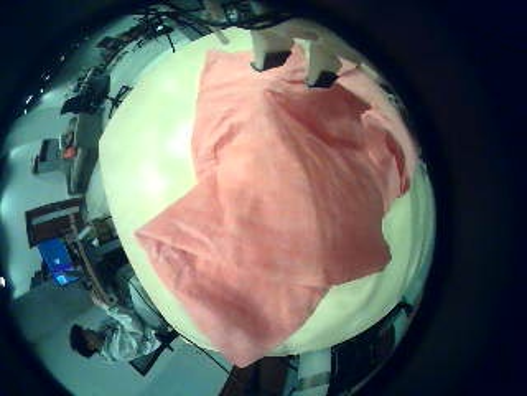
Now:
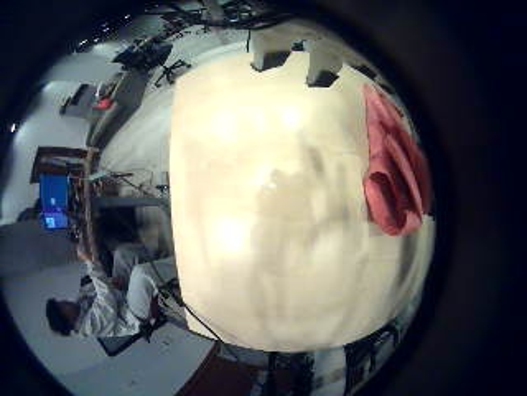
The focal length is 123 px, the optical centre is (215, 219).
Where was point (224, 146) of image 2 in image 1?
[135, 213]
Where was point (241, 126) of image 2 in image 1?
[138, 191]
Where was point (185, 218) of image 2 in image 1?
[139, 270]
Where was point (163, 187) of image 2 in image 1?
hidden
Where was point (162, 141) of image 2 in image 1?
hidden
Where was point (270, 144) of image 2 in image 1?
[158, 205]
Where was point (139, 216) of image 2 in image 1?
hidden
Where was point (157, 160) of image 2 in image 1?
hidden
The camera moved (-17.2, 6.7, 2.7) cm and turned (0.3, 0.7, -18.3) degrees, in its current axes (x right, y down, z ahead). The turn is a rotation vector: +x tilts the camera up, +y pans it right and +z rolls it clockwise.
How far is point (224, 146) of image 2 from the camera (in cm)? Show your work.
Match in image 1: (135, 213)
Lens distortion: too large to triangulate
Depth ≈ 19.9 cm
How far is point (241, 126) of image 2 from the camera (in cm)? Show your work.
Match in image 1: (138, 191)
Lens distortion: too large to triangulate
Depth ≈ 18.2 cm
